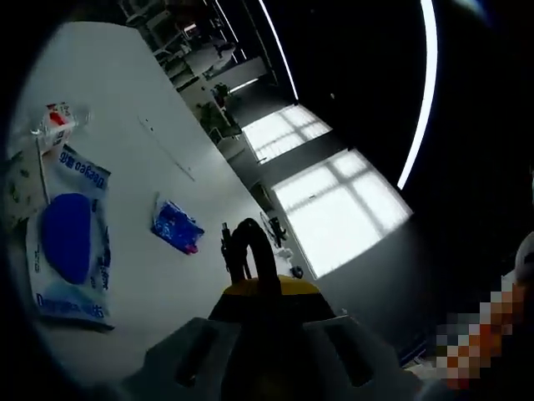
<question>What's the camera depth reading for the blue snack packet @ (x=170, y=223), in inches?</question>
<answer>12.3 in</answer>
